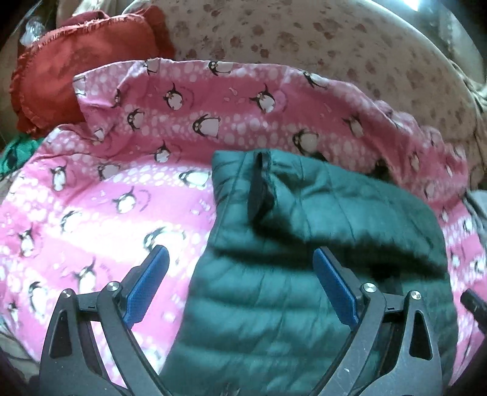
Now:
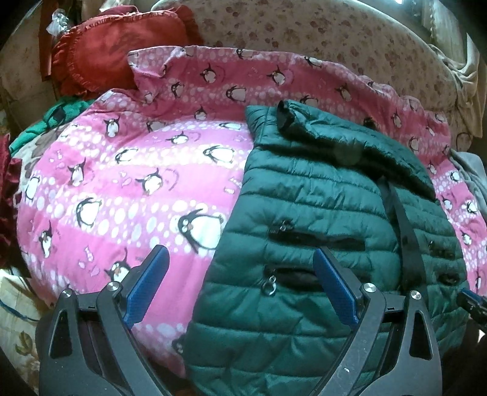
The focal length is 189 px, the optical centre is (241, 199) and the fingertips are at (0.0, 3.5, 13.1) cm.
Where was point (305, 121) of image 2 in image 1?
[291, 208]
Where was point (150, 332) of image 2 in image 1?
out of view
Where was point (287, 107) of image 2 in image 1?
[265, 176]
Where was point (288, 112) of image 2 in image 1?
[265, 190]
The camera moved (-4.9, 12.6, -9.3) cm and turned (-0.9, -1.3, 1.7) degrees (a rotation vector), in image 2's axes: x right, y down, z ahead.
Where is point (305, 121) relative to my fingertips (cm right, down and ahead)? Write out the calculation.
Same point in image 1: (291, 208)
Lens distortion: too large to triangulate
Depth ≈ 26.6 cm
Right of the camera ≈ 10.1 cm
Down from the camera ≈ -12.3 cm
Offset = (right, down, depth) - fingertips = (10.1, -12.3, 26.6) - (0.0, 3.5, 13.1) = (10.1, -15.8, 13.5) cm
Between the fingers? no
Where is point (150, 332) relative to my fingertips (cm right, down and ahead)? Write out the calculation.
Same point in image 1: out of view, so can't triangulate
Depth ≈ 14.1 cm
Right of the camera ≈ -9.3 cm
Down from the camera ≈ 13.6 cm
Offset = (right, down, depth) - fingertips = (-9.3, 13.6, 14.1) - (0.0, 3.5, 13.1) = (-9.3, 10.1, 1.0) cm
Between the fingers? no
